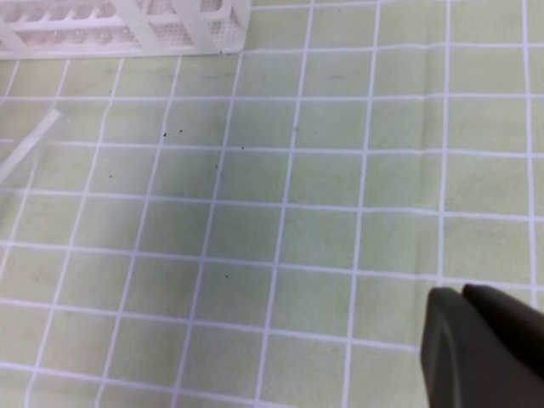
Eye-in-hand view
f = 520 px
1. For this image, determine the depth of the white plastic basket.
The camera is 38.9 centimeters from the white plastic basket.
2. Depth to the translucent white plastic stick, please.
The camera is 39.0 centimeters from the translucent white plastic stick.
